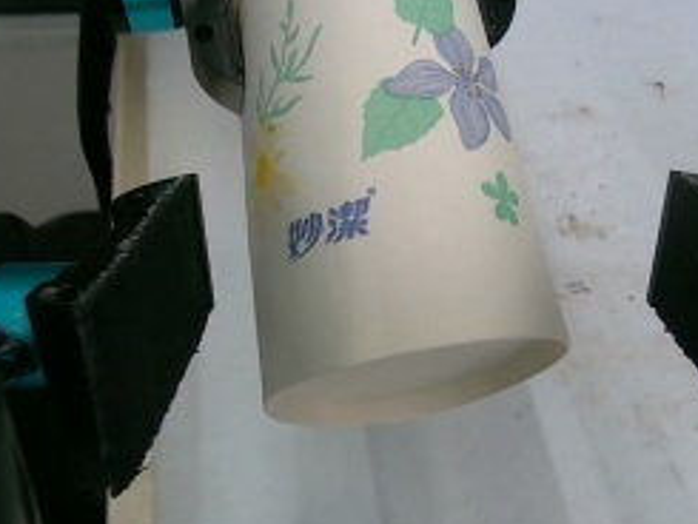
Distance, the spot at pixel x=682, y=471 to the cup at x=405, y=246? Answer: Approximately 16.7 cm
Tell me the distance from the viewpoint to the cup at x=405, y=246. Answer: Approximately 9.0 cm
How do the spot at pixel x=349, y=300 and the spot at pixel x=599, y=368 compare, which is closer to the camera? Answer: The spot at pixel x=349, y=300
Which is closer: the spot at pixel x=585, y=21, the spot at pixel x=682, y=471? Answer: The spot at pixel x=682, y=471
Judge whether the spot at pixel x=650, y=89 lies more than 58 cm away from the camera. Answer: No
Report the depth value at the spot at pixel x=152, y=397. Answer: Approximately 8.7 cm
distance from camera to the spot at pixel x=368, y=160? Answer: Approximately 9.8 cm
